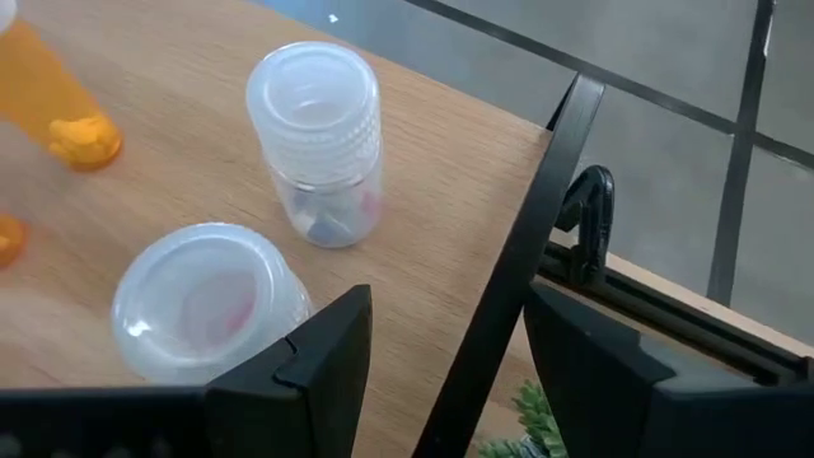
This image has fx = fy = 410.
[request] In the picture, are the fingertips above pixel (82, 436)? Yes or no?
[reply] Yes.
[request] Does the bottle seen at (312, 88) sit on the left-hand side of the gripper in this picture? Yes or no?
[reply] Yes.
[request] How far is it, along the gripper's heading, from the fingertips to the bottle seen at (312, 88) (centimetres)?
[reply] Roughly 1.2 centimetres ahead of the tips.
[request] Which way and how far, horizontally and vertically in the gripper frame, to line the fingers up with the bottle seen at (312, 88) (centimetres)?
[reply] It's 3.6 centimetres to the left and 5.3 centimetres up in the gripper's frame.
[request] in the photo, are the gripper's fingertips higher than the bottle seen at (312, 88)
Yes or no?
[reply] No.
